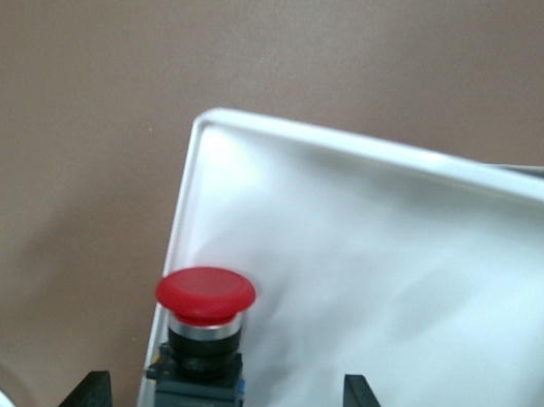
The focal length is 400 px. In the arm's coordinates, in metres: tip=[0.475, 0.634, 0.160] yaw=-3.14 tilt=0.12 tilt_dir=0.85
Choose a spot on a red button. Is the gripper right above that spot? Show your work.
Red button: pixel (199, 374)
Spot straight below the gripper: (237, 355)
Offset right in the image: about -0.016 m
Offset up in the image: about -0.004 m
Image right, in the arm's axes = (cos(yaw), sin(yaw)) = (cos(-3.14), sin(-3.14)) = (-1.000, -0.002)
Image up, in the arm's axes = (-sin(yaw), cos(yaw)) = (0.002, -1.000)
Move = offset right * image right + offset up * image up = -0.016 * (-1.000, -0.002) + (-0.004) * (0.002, -1.000) = (0.016, 0.004) m
Target = tip + move = (0.475, 0.634) + (0.016, 0.004) = (0.491, 0.638) m
Distance to move = sqrt(0.016^2 + 0.004^2) = 0.016 m
Lined up (within 0.02 m)? 0.016 < 0.02, so yes
